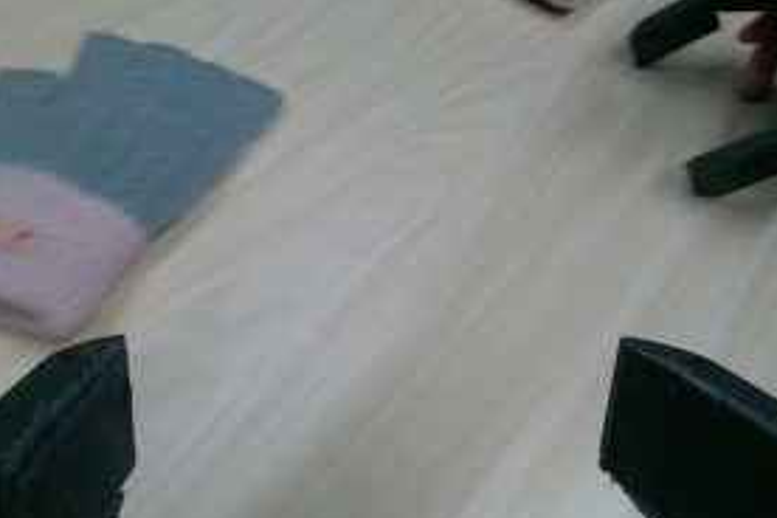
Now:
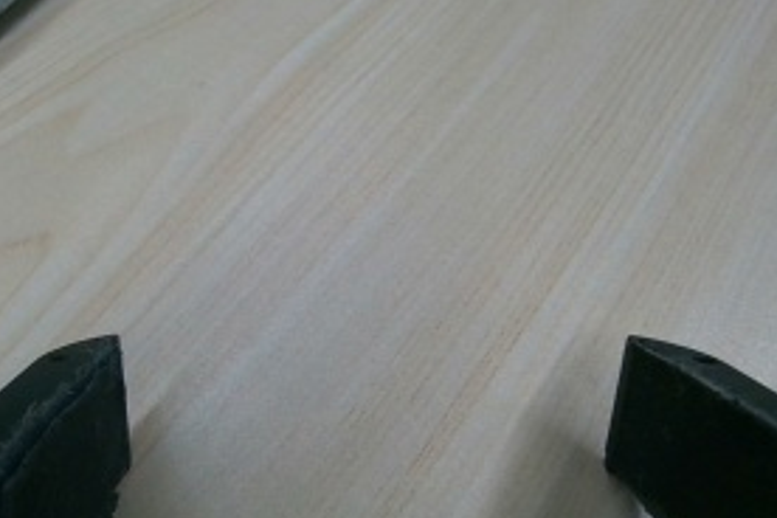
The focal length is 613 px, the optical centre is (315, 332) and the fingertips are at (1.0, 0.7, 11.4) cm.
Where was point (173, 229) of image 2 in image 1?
[290, 382]
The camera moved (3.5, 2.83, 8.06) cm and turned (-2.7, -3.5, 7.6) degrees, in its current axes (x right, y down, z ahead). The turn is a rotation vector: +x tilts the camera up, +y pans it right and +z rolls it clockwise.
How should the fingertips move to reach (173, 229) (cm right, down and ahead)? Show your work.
In image 1: (290, 382)
Lens distortion: small
Corrected for the turn = (290, 382) rotated by (2.7, 3.5, -7.6) degrees = (332, 353)
Disparity in x = 332 − 173 = 159 px
Pixels from centre = 332 − 315 = 17 px
Depth = (focal length × move right − pixels from centre × move ahead) / disparity = (613 × 3.5 − 17 × 8.06) / 159 = (2145.5 − 137.02) / 159 = 2008.48 / 159 = 12.6 cm
Right of the camera = (x − centre x) × depth / focal length = (173 − 315) × 12.6 / 613 = -2.9 cm
Down from the camera = (y − centre y) × depth / focal length = (229 − 332) × 12.6 / 613 = -2.1 cm
Offset = (right, down, depth) − fingertips = (-2.9, -2.1, 12.6) − (1.0, 0.7, 11.4) = (-3.9, -2.8, 1.2) cm
Between the fingers? no
